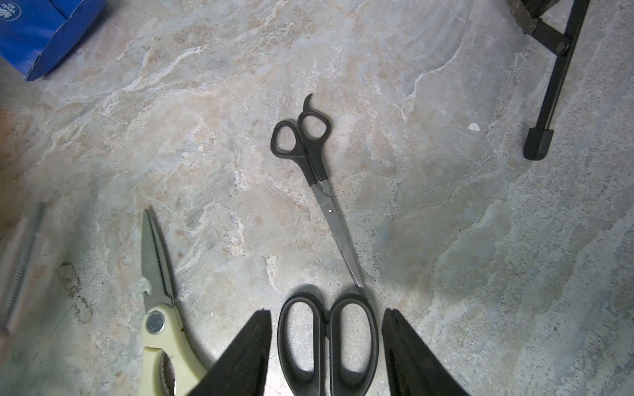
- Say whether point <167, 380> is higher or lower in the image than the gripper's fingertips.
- In the image, point <167, 380> appears lower than the gripper's fingertips.
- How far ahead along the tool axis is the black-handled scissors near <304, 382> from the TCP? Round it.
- Still 2 centimeters.
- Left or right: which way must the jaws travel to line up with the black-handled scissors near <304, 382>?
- left
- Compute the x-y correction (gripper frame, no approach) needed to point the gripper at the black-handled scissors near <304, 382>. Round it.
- It's 1 centimeter left and 9 centimeters down in the gripper's frame.
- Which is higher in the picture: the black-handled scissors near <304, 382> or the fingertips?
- The fingertips are higher in the picture.
